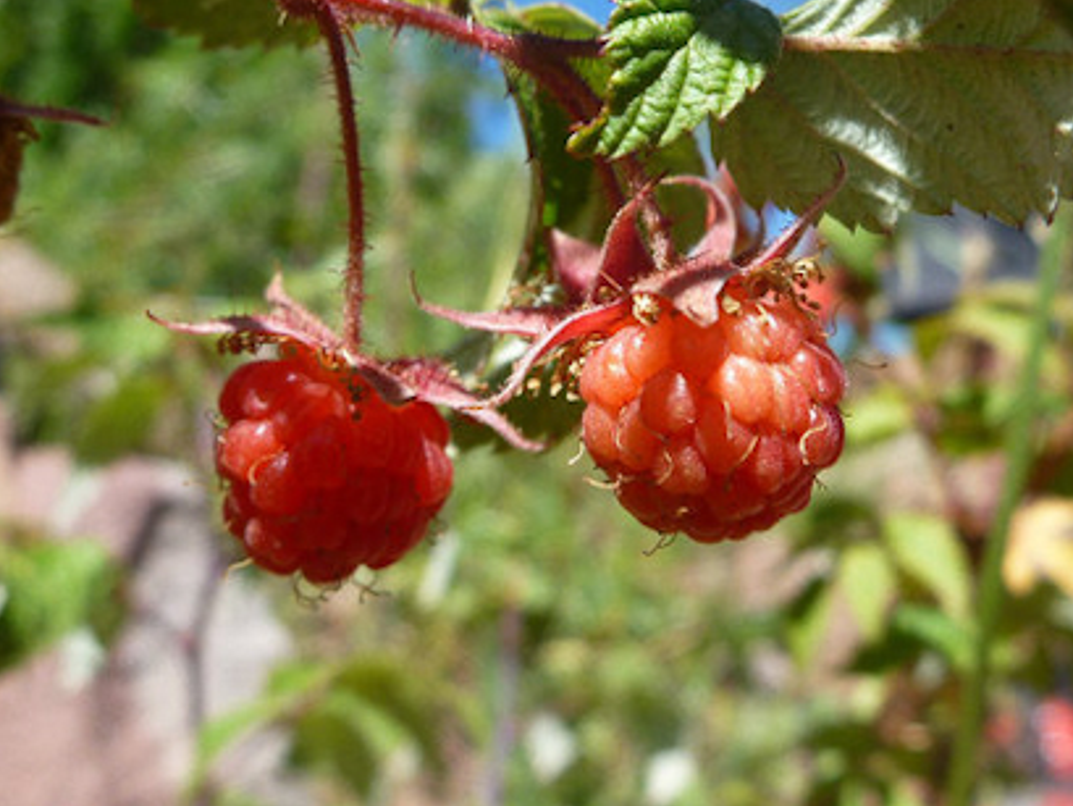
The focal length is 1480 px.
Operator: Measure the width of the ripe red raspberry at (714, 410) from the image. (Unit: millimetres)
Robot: 14 mm
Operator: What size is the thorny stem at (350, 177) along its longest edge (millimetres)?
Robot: 19 mm
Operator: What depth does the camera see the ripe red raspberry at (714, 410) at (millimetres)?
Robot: 79 mm
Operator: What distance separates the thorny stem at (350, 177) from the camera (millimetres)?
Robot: 84 mm
